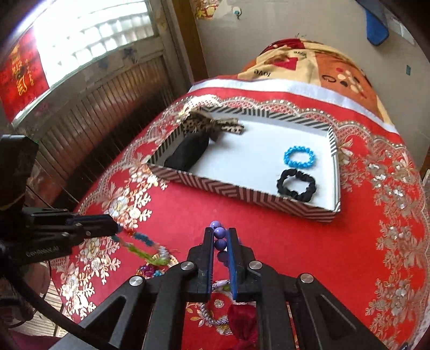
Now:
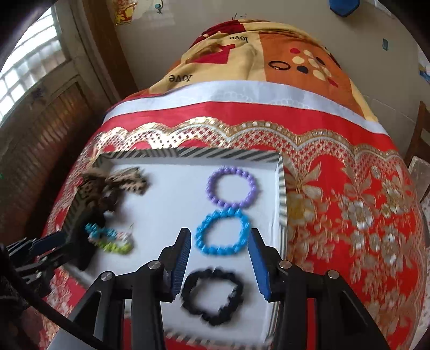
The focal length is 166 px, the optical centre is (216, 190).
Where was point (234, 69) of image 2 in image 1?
[300, 75]
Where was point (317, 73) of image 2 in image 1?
[353, 87]
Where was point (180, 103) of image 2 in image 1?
[264, 89]
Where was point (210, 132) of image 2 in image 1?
[287, 109]
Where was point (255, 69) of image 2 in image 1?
[313, 77]
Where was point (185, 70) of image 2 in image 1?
[265, 68]
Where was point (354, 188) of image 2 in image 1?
[373, 158]
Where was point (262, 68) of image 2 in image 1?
[318, 78]
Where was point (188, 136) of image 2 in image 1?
[273, 108]
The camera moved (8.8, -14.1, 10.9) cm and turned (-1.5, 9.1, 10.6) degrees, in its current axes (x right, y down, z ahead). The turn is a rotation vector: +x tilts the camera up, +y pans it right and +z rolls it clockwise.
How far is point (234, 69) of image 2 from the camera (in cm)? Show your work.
Same point in image 1: (300, 75)
Lens distortion: too large to triangulate
Estimated depth ~ 26.1 cm
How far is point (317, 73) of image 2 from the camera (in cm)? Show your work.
Same point in image 1: (353, 87)
Lens distortion: too large to triangulate
Estimated depth ~ 23.9 cm
